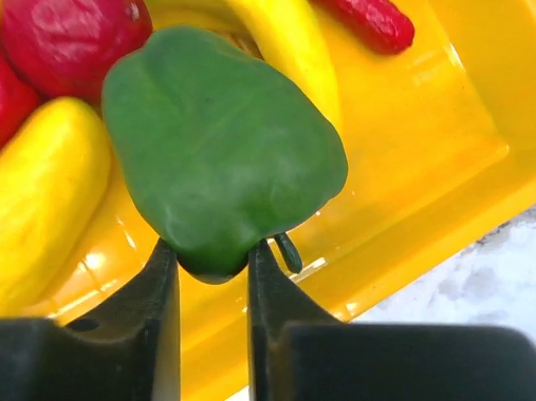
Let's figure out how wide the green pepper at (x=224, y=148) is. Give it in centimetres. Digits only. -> 6.2
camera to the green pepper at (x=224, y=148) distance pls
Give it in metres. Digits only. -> 0.121
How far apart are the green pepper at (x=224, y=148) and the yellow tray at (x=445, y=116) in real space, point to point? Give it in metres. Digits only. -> 0.220
